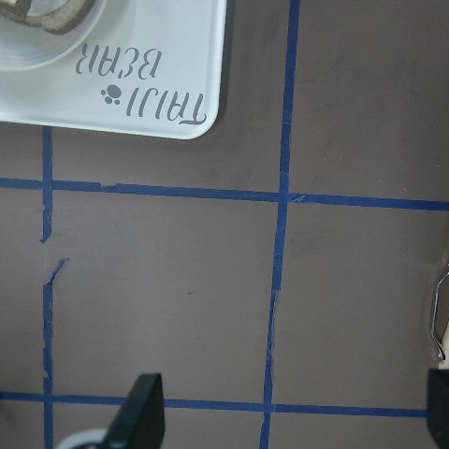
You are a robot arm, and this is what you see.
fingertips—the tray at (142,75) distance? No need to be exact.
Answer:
approximately 37 centimetres
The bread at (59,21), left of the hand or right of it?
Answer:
left
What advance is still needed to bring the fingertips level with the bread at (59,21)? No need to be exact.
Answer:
approximately 28 centimetres
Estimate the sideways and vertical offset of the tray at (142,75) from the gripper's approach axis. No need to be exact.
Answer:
13 centimetres to the left and 18 centimetres up
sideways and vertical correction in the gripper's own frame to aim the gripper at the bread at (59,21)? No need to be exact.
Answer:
20 centimetres to the left and 22 centimetres up
